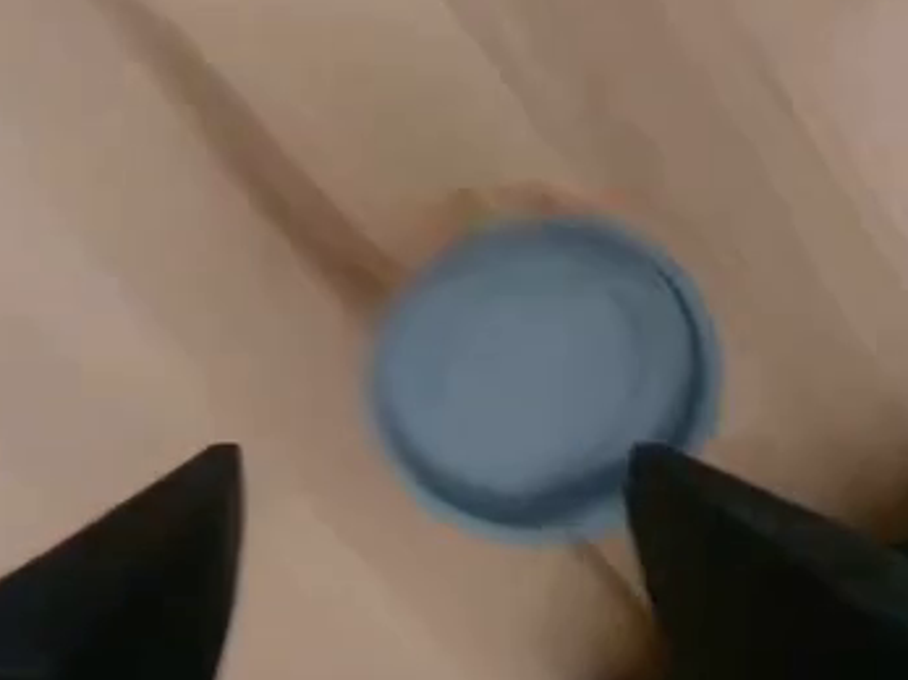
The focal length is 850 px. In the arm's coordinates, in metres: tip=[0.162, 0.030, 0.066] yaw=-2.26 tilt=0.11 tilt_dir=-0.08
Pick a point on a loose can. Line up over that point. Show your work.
Loose can: at (545, 377)
Going straight down, the gripper lands at: (440, 354)
Error right in the image ≈ 0.020 m
Error up in the image ≈ -0.005 m
Image right, in the arm's axes = (cos(yaw), sin(yaw)) = (cos(-2.26), sin(-2.26)) = (-0.636, -0.772)
Image up, in the arm's axes = (-sin(yaw), cos(yaw)) = (0.772, -0.636)
Move = error right × image right + error up × image up = 0.020 × (-0.636, -0.772) + (-0.005) × (0.772, -0.636) = (-0.017, -0.012) m
Goal = tip + move = (0.162, 0.030) + (-0.017, -0.012) = (0.145, 0.018) m
Distance to move = √((-0.017)² + (-0.012)²) = 0.021 m
Lined up before the move (within 0.02 m)? 0.021 ≥ 0.02, so no
